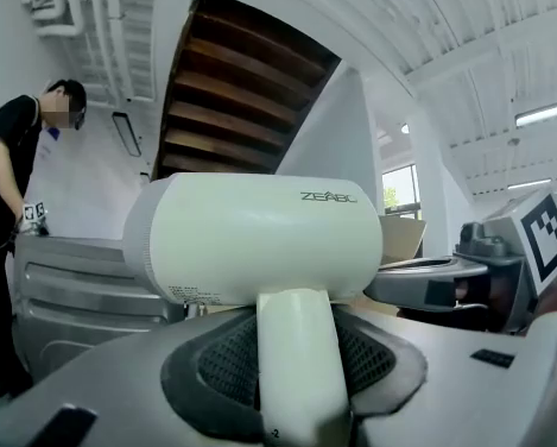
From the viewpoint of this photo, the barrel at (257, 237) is 8 centimetres away.
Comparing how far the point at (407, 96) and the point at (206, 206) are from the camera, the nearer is the point at (206, 206).
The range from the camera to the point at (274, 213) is 8 centimetres.
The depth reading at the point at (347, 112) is 125 centimetres.
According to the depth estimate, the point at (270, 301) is 8 centimetres from the camera.
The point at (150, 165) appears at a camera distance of 365 centimetres.
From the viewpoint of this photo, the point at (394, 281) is 13 centimetres away.
